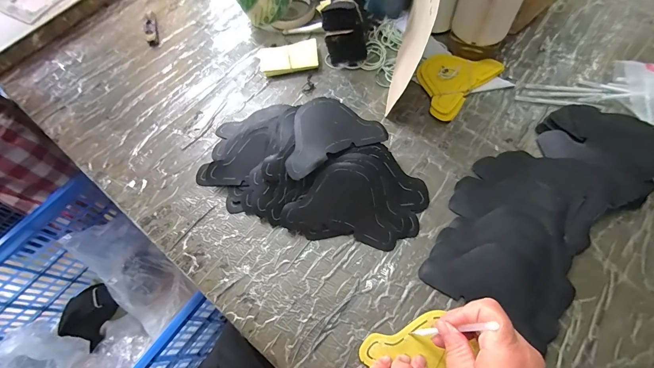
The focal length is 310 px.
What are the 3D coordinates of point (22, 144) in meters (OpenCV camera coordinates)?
(-0.599, -0.078, 0.612)

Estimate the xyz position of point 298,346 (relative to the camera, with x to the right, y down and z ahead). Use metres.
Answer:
(-0.029, 0.168, 0.321)

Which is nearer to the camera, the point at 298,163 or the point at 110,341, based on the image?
the point at 298,163

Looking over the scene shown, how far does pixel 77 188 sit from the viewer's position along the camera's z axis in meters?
0.664

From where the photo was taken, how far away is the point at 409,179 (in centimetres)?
38.9

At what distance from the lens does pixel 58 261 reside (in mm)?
711

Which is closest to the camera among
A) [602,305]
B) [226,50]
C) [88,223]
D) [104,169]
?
[602,305]

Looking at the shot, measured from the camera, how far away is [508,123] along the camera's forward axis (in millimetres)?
431

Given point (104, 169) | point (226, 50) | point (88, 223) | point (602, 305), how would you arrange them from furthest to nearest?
1. point (88, 223)
2. point (226, 50)
3. point (104, 169)
4. point (602, 305)

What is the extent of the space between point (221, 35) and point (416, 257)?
1.656 feet

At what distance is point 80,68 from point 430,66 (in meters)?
0.595

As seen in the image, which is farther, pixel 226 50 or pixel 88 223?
pixel 88 223

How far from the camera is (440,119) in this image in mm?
441

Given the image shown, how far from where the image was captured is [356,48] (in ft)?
1.573

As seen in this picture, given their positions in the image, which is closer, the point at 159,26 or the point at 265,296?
the point at 265,296

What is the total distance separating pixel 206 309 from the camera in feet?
2.002

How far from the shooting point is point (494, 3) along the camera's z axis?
404 millimetres

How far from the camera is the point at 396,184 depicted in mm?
381

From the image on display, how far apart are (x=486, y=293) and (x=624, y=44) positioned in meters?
0.451

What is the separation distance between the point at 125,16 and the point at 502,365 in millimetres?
789

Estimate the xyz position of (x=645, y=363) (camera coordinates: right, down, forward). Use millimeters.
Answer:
(297, 167, 291)

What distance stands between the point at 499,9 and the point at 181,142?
47.6 centimetres

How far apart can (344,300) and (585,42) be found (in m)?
0.530
